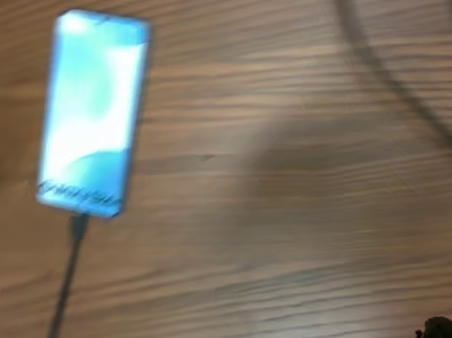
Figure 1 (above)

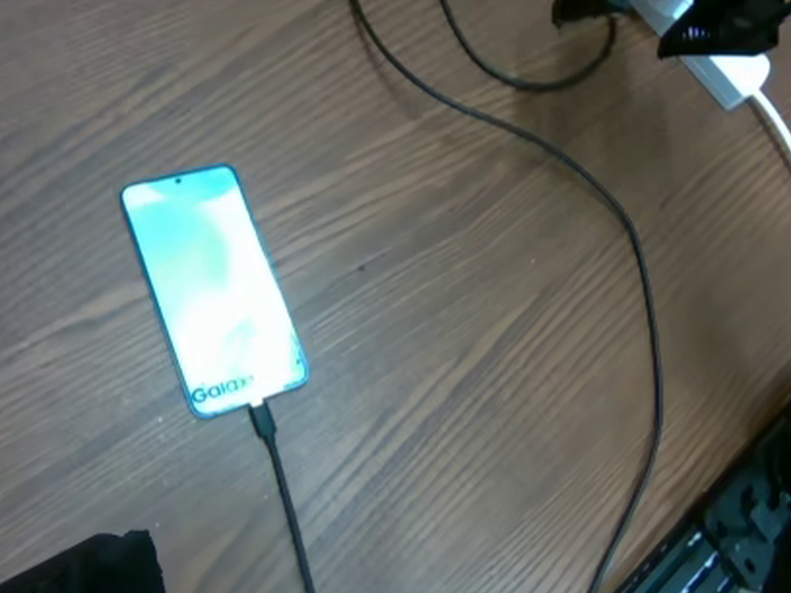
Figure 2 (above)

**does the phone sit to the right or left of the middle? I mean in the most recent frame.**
left

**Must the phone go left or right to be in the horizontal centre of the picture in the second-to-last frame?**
right

